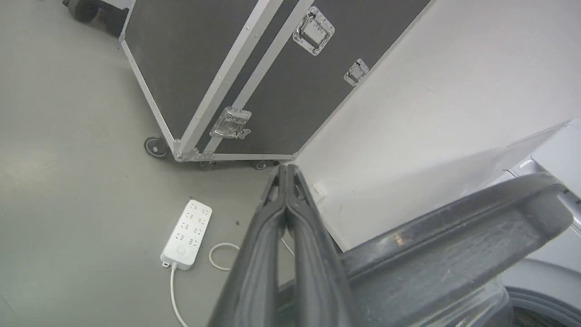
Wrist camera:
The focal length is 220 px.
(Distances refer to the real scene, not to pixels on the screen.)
Kindly provide the distance between the spot at pixel x=382, y=122 and the spot at pixel x=202, y=111. Use a full sentence.
The distance from the spot at pixel x=382, y=122 to the spot at pixel x=202, y=111 is 83.7 cm.

Of the spot at pixel x=382, y=122 and the spot at pixel x=103, y=213, which has the smaller depth? Use a full sentence.
In this photo, of the spot at pixel x=382, y=122 and the spot at pixel x=103, y=213, the one closer to the camera is the spot at pixel x=103, y=213.

Say the depth of the spot at pixel x=313, y=59. Use a full sentence.
The distance between the camera and the spot at pixel x=313, y=59 comes out to 82.1 cm.

distance camera the spot at pixel x=98, y=267
Use a full sentence.
From where the picture was taken, the spot at pixel x=98, y=267 is about 54.3 cm away.

Looking at this photo, what's the depth of the spot at pixel x=202, y=111? Use a full sentence.
From where the picture was taken, the spot at pixel x=202, y=111 is about 74.5 cm away.

What's the length of the vector from the spot at pixel x=383, y=112 to the spot at pixel x=103, y=213? Use a full sentence.
The distance from the spot at pixel x=383, y=112 to the spot at pixel x=103, y=213 is 119.3 cm.

Depth reading at the spot at pixel x=383, y=112? Use a full sentence.
The distance between the camera and the spot at pixel x=383, y=112 comes out to 110.5 cm.

Compute the norm of the vector from the spot at pixel x=98, y=267 to the spot at pixel x=410, y=106. Use a full sentence.
The Euclidean distance from the spot at pixel x=98, y=267 to the spot at pixel x=410, y=106 measures 127.5 cm.

